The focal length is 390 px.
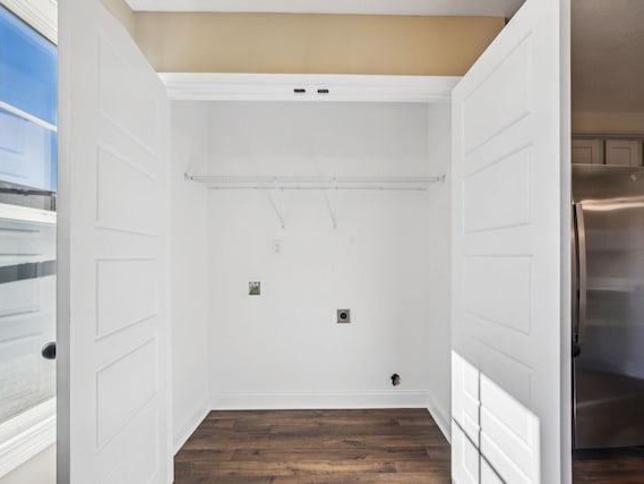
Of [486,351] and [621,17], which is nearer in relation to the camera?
[486,351]

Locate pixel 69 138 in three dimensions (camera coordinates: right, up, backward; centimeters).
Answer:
(-73, 30, -117)

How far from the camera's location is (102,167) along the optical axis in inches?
53.9

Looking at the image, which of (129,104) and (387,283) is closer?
(129,104)

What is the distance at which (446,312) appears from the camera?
8.93ft

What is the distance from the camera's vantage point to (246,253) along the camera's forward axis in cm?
323

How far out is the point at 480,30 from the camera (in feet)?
6.91

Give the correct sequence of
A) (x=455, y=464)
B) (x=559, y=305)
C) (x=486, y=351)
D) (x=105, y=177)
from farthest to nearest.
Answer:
(x=455, y=464), (x=486, y=351), (x=105, y=177), (x=559, y=305)

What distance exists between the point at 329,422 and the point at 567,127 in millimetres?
2518

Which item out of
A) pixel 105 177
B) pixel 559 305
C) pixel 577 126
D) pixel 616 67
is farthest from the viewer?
pixel 577 126

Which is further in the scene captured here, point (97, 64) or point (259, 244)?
point (259, 244)

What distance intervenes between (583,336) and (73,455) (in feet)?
8.00

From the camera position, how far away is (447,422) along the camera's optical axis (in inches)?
104

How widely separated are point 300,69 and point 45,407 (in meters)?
1.88

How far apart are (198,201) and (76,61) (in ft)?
6.02

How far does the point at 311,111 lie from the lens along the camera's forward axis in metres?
3.23

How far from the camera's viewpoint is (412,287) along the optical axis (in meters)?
3.23

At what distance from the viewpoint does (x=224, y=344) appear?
323 centimetres

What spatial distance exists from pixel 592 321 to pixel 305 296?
6.58ft

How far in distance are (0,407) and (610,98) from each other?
4164mm

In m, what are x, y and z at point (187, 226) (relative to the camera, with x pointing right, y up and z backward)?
(-0.93, 0.11, -2.77)

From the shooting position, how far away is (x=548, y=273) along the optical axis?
1192 millimetres

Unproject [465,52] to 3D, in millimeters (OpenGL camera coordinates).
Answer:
(778, 1022, -2096)
